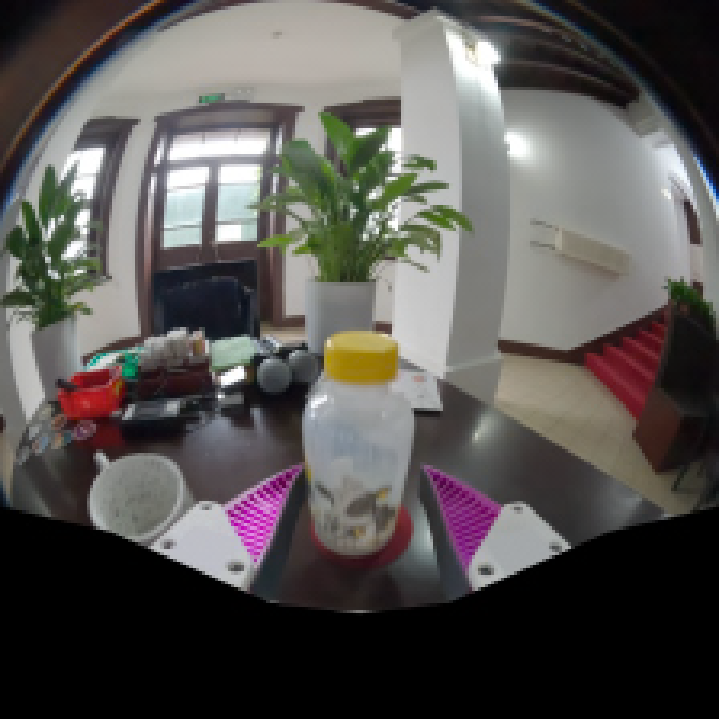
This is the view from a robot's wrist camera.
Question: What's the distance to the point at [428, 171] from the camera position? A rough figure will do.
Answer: 1.06 meters.

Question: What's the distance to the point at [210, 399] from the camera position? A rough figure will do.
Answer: 0.39 meters.

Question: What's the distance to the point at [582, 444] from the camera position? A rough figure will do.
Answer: 1.27 meters.

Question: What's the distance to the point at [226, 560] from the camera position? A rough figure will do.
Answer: 0.06 meters.

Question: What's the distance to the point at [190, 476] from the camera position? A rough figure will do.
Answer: 0.25 meters.

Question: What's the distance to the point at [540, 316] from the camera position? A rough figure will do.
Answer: 2.66 meters.

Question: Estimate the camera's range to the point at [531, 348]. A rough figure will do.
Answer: 2.78 meters.

